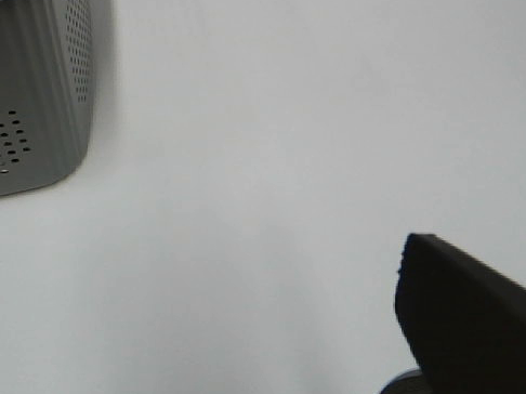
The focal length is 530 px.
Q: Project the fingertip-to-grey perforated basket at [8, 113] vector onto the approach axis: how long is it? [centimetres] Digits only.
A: 23.5
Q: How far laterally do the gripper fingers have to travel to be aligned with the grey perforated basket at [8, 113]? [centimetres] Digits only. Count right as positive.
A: -11.6
